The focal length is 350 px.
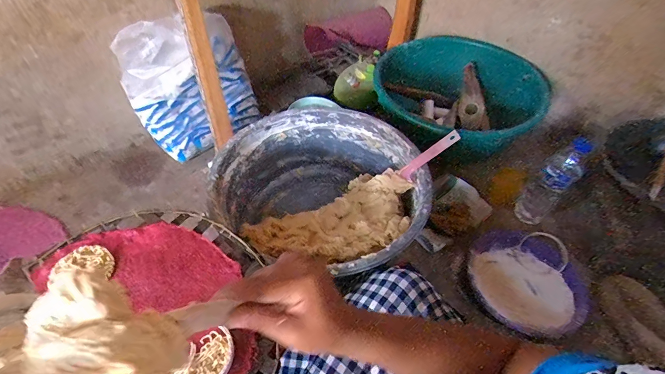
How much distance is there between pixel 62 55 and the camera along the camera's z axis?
74.5 cm

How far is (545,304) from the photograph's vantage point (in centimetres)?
66.7

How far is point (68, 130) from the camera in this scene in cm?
83.5

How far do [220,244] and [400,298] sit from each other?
0.274m

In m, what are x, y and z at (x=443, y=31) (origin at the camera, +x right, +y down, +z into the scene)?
(0.382, -0.536, 1.213)

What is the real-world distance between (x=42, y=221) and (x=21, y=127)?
0.688ft

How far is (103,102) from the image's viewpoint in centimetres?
85.8

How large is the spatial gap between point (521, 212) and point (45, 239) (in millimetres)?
1050

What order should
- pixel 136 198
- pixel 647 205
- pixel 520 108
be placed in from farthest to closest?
pixel 520 108 > pixel 136 198 > pixel 647 205

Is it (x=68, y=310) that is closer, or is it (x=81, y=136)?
(x=68, y=310)

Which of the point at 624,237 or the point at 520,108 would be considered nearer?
the point at 624,237

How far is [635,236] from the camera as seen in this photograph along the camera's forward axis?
69.4 cm

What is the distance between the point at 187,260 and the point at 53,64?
0.584 metres

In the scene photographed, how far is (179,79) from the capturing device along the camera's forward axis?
2.695 feet

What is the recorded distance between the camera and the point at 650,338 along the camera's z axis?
58.8 centimetres

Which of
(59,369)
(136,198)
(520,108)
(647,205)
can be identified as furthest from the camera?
(520,108)

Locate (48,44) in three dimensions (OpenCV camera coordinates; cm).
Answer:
(-57.9, -29.1, 71.7)

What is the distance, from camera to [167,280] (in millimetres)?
483

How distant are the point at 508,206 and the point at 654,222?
9.76 inches

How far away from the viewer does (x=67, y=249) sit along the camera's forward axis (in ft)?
1.685

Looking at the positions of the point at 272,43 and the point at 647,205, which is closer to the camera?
the point at 647,205

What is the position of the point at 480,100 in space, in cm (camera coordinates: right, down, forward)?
(40.0, -23.3, 94.7)

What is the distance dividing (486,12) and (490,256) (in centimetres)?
73.8
